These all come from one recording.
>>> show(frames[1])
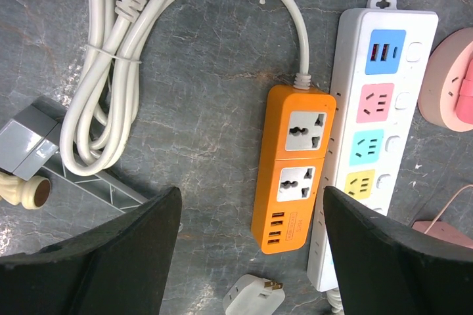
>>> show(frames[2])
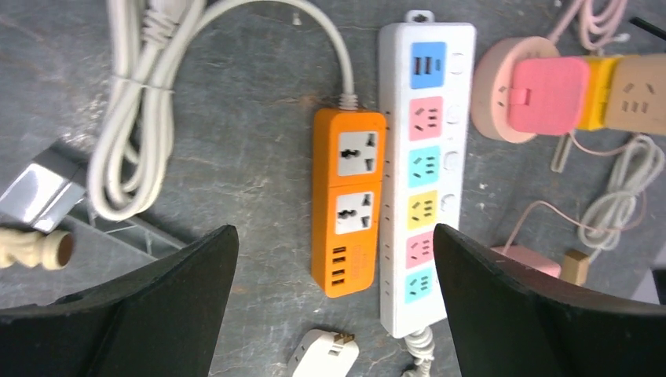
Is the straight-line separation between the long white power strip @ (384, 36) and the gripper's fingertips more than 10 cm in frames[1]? Yes.
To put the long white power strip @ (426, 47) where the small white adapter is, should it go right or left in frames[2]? Left.
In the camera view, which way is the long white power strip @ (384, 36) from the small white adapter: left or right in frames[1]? Right.
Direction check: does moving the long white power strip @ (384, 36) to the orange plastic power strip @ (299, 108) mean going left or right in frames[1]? Left.
